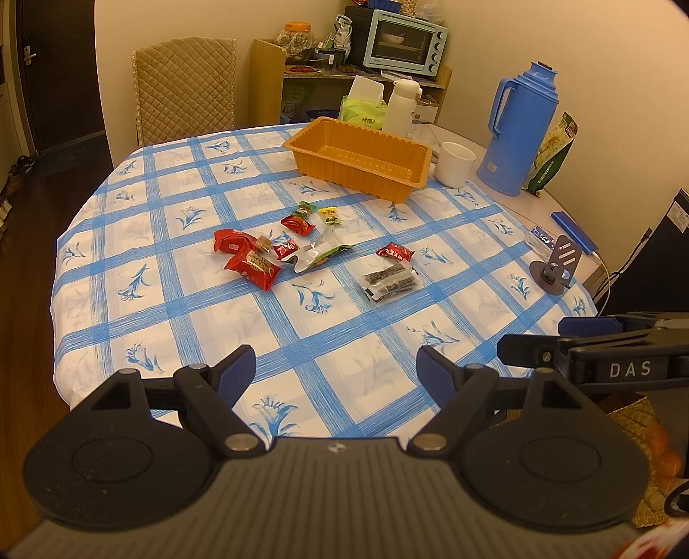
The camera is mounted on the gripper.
Need depth of the point at (374, 25) from the camera. No need to be exact. Reply in plain English.
Answer: In this image, the depth of the point at (374, 25) is roughly 109 cm.
Range to the point at (378, 370)? No need to be exact. Reply in plain English.
Answer: The range from the camera to the point at (378, 370) is 36 cm.
If you measured straight from the point at (76, 131) to the point at (374, 25) with a ruler, what would you get? No need to be exact. Reply in plain English.
Answer: The distance from the point at (76, 131) to the point at (374, 25) is 278 cm.
